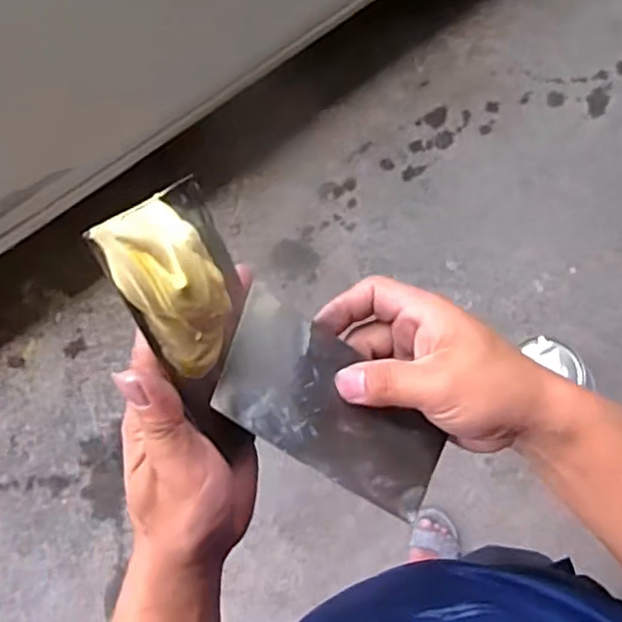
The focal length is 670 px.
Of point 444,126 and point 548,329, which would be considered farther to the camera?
point 444,126

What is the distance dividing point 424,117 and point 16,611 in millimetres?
1466

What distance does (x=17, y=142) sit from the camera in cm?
120.8

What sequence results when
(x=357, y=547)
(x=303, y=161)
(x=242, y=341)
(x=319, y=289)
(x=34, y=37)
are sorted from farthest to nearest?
1. (x=303, y=161)
2. (x=319, y=289)
3. (x=357, y=547)
4. (x=34, y=37)
5. (x=242, y=341)

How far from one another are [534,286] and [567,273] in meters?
0.09

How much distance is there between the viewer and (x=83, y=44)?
47.14 inches

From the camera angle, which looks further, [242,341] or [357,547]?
[357,547]

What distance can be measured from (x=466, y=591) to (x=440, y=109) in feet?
4.92

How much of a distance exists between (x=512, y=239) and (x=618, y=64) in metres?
0.59

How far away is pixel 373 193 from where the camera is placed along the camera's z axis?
1632 mm

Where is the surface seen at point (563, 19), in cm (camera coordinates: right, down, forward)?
(66.7, -76.5, 181.1)

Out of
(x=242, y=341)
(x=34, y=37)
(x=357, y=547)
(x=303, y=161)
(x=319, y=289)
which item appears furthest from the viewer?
(x=303, y=161)

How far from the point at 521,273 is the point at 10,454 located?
1.21 meters

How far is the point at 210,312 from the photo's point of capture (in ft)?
0.98

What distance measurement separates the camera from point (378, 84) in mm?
1734

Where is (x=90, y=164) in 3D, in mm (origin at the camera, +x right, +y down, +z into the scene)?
(-436, -288, 1339)

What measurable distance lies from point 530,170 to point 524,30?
1.428 feet

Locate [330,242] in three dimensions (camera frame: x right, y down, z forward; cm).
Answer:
(4.7, -15.9, 158.5)

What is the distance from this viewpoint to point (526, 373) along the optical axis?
0.34 meters

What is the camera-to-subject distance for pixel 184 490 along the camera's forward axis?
0.30m

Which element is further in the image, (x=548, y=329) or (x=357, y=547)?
(x=548, y=329)

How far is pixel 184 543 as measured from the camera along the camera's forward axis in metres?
0.30

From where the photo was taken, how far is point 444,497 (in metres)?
1.33
